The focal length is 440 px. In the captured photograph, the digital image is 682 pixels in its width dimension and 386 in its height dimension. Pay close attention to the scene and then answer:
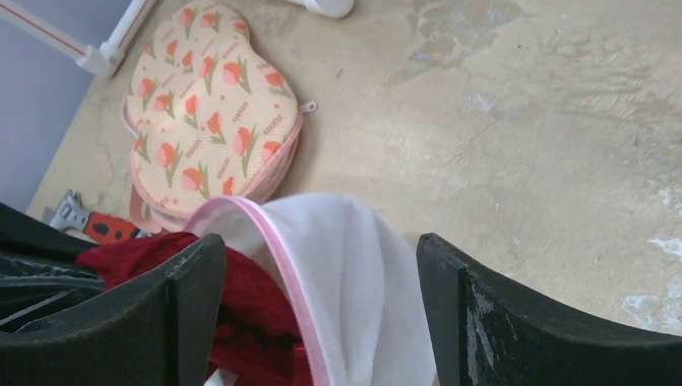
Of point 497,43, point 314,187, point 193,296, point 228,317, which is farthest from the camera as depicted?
point 314,187

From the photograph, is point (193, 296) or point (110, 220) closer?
point (193, 296)

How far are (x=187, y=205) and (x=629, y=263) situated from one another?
1.130ft

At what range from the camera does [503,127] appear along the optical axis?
31.5cm

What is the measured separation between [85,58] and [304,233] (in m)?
0.556

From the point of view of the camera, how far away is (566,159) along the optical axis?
0.286 metres

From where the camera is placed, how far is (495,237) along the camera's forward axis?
292mm

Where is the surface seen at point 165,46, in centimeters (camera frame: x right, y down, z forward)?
(-21.4, -17.8, 52.7)

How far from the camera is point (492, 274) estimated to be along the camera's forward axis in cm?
10.7

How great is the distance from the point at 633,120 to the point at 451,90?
123mm

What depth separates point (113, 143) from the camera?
579mm

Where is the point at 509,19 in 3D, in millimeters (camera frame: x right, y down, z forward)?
(128, -132, 340)

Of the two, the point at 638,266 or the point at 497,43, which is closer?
the point at 638,266

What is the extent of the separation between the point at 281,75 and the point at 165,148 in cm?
14.2

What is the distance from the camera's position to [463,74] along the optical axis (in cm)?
34.5

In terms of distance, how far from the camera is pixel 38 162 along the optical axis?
0.681 meters

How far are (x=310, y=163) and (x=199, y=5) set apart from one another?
0.287 m

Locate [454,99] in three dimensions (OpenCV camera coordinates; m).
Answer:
(0.087, -0.072, 0.342)

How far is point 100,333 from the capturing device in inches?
2.64

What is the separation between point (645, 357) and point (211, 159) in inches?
15.95

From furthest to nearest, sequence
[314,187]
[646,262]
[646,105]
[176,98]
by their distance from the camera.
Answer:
[176,98], [314,187], [646,105], [646,262]

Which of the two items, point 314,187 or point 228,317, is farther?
point 314,187

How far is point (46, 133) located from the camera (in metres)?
0.683
